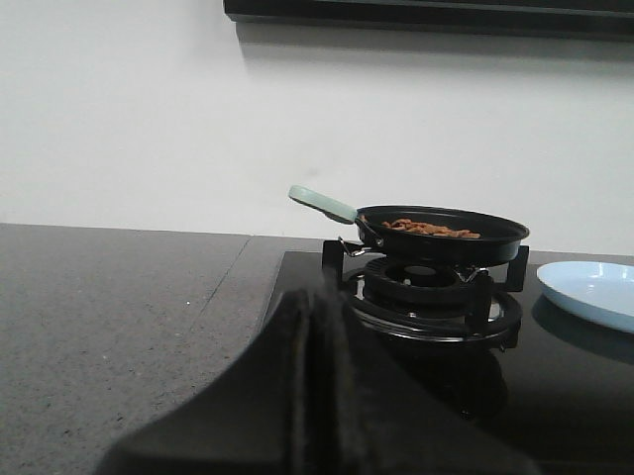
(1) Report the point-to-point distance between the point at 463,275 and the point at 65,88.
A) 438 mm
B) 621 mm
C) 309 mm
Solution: B)
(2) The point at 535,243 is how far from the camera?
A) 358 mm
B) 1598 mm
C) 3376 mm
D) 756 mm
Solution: D)
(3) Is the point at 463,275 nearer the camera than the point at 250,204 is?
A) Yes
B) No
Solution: A)
